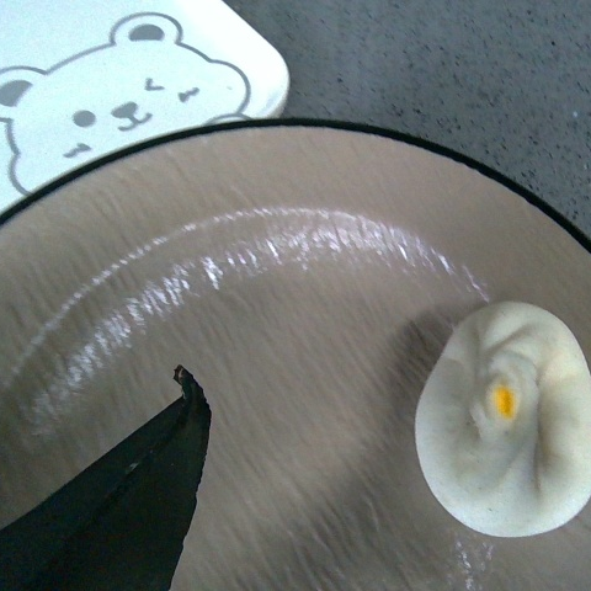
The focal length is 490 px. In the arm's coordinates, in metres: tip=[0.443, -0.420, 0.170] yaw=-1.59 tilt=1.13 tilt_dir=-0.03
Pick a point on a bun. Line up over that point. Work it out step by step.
Bun: at (509, 419)
Where the gripper would land: (387, 472)
Error right in the picture ≈ 0.027 m
Error up in the picture ≈ 0.006 m
Picture right, in the arm's axes = (cos(yaw), sin(yaw)) = (cos(-1.59), sin(-1.59)) = (-0.019, -1.000)
Picture up, in the arm's axes = (-sin(yaw), cos(yaw)) = (1.000, -0.019)
Move = error right × picture right + error up × picture up = 0.027 × (-0.019, -1.000) + 0.006 × (1.000, -0.019) = (0.005, -0.027) m
Target = tip + move = (0.443, -0.420) + (0.005, -0.027) = (0.448, -0.447) m
Distance to move = √(0.005² + (-0.027)²) = 0.027 m
Already lined up (within 0.02 m)? 0.027 ≥ 0.02, so no
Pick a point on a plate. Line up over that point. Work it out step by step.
Plate: at (280, 320)
Where the gripper would land: (387, 472)
Error right in the picture ≈ -0.036 m
Error up in the picture ≈ 0.046 m
Picture right, in the arm's axes = (cos(yaw), sin(yaw)) = (cos(-1.59), sin(-1.59)) = (-0.019, -1.000)
Picture up, in the arm's axes = (-sin(yaw), cos(yaw)) = (1.000, -0.019)
Move = error right × picture right + error up × picture up = -0.036 × (-0.019, -1.000) + 0.046 × (1.000, -0.019) = (0.047, 0.035) m
Target = tip + move = (0.443, -0.420) + (0.047, 0.035) = (0.490, -0.385) m
Distance to move = √(0.047² + 0.035²) = 0.059 m
Already lined up (within 0.02 m)? 0.059 ≥ 0.02, so no
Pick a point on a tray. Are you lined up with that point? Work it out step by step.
Tray: at (96, 111)
Where the gripper would land: (387, 472)
Error right in the picture ≈ -0.134 m
Error up in the picture ≈ 0.161 m
Picture right, in the arm's axes = (cos(yaw), sin(yaw)) = (cos(-1.59), sin(-1.59)) = (-0.019, -1.000)
Picture up, in the arm's axes = (-sin(yaw), cos(yaw)) = (1.000, -0.019)
Move = error right × picture right + error up × picture up = -0.134 × (-0.019, -1.000) + 0.161 × (1.000, -0.019) = (0.164, 0.131) m
Target = tip + move = (0.443, -0.420) + (0.164, 0.131) = (0.607, -0.289) m
Distance to move = √(0.164² + 0.131²) = 0.210 m
Lined up (within 0.02 m)? 0.210 ≥ 0.02, so no
